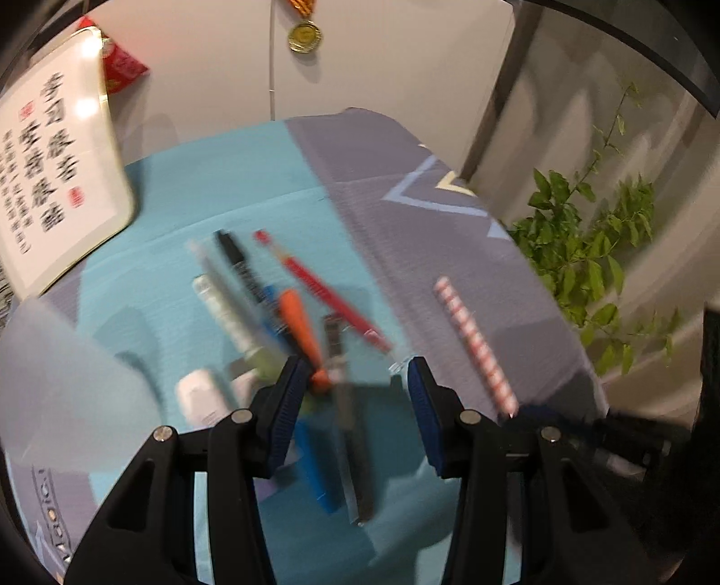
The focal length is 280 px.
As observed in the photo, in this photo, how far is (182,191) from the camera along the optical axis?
227 millimetres

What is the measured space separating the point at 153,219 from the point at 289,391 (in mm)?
230

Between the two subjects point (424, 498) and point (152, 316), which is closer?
point (424, 498)

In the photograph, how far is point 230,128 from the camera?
1.446 feet

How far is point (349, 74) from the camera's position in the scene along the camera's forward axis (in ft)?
1.399

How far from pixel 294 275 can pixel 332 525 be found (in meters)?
0.162

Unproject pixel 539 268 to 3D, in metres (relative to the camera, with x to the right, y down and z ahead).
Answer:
(0.324, -0.044, 0.424)

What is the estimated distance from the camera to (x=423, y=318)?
18.5 centimetres

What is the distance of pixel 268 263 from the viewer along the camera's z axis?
0.634ft

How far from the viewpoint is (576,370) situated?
17.3cm

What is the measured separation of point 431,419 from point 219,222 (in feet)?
0.711

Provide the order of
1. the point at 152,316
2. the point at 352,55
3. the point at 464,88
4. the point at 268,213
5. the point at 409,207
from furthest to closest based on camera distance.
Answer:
the point at 464,88 > the point at 352,55 > the point at 409,207 > the point at 268,213 > the point at 152,316

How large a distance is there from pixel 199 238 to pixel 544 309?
0.298 m

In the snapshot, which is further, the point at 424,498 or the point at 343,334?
the point at 343,334

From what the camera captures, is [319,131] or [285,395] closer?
[285,395]

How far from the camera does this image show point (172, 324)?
0.518 ft

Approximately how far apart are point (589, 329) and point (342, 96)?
68.8 cm

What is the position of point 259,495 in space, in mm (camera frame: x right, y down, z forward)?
(-52, 104, 107)

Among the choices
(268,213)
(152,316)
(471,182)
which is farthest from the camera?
(471,182)

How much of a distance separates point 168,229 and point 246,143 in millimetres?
152

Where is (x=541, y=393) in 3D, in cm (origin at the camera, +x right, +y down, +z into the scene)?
(13.2, 7.4, 16.1)

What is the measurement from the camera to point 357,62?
0.407 metres

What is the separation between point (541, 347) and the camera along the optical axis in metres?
0.182
